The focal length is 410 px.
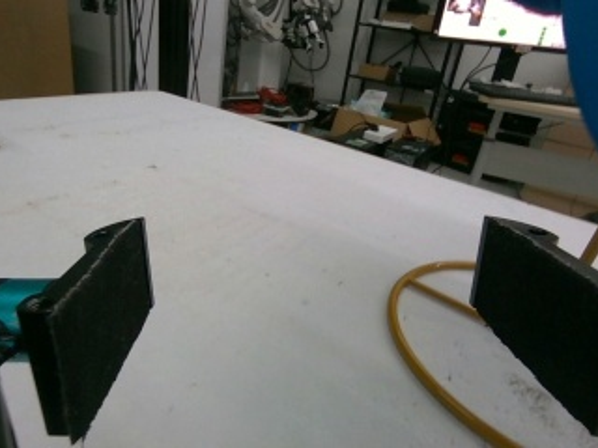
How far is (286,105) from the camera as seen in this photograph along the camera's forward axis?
2973mm

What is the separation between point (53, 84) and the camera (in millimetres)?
1716

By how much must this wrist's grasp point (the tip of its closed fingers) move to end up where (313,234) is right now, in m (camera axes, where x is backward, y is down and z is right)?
(-0.194, 0.001, 0.009)

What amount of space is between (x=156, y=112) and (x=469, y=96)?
258.0cm

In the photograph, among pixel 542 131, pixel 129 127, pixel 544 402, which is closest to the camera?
pixel 544 402

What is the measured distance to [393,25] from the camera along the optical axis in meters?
2.835

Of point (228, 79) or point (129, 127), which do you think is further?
point (228, 79)

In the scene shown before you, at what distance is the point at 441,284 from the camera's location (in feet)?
0.888

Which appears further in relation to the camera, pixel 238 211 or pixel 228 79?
pixel 228 79

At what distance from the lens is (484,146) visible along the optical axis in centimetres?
179.5

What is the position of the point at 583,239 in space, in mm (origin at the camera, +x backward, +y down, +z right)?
(-377, 14, 251)

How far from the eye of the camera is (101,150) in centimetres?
39.7

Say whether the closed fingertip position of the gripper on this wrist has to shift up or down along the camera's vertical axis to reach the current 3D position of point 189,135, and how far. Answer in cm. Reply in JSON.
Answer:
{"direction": "up", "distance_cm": 11.4}

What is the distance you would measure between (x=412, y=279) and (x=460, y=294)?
31 mm

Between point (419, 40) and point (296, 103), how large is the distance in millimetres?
1021

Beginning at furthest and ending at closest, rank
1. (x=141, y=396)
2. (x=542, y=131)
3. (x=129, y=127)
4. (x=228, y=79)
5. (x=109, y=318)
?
(x=228, y=79), (x=542, y=131), (x=129, y=127), (x=141, y=396), (x=109, y=318)

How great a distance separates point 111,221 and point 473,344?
0.240 meters

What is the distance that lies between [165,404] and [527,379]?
171 millimetres

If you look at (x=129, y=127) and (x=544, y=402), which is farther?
(x=129, y=127)

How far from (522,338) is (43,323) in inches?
3.63

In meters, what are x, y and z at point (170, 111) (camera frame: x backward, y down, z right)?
(-0.578, -0.165, -0.187)

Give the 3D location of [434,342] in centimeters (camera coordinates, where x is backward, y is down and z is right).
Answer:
(-21.9, 6.2, 7.1)

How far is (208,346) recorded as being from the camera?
0.189 m

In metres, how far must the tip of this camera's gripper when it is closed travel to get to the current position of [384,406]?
0.102

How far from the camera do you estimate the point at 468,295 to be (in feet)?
0.865

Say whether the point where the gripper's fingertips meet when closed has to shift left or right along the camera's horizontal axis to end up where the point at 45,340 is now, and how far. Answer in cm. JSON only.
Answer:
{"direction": "left", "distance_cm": 3.9}

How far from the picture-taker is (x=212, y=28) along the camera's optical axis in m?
2.345
